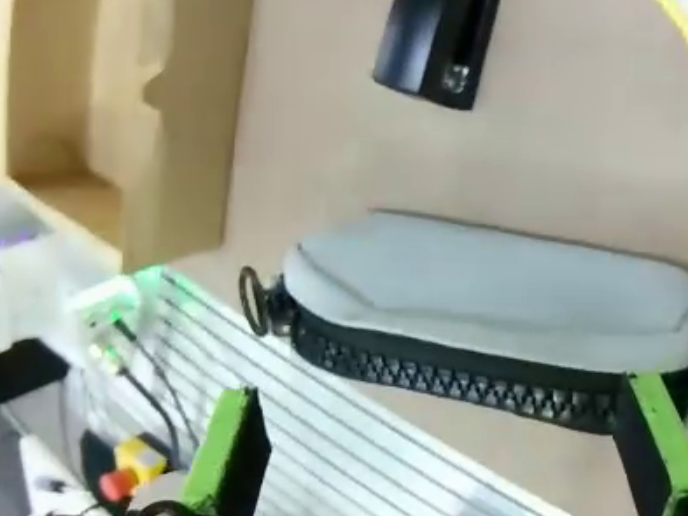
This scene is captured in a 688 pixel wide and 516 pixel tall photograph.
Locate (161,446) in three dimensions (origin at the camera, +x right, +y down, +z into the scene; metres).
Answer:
(-0.258, 0.265, 0.850)

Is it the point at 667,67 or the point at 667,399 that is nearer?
the point at 667,399

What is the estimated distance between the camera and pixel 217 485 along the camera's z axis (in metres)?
0.109

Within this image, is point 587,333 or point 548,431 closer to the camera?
point 587,333

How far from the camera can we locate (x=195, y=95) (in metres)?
0.374

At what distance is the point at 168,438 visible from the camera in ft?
2.742

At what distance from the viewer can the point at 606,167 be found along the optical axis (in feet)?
0.912

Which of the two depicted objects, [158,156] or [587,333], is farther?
[158,156]

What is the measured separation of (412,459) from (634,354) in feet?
1.315

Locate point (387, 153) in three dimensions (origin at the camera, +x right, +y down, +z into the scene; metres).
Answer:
(0.024, -0.058, 0.350)

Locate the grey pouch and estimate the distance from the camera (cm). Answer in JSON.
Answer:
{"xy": [491, 317], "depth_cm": 26.1}

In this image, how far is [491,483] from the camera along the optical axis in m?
0.538

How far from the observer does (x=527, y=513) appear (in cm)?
52.1

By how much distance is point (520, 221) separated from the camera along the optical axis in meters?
0.312

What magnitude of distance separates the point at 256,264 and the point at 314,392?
246mm

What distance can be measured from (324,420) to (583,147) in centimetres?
44.1

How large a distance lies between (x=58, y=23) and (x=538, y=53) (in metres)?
0.380

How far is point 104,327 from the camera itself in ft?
2.470
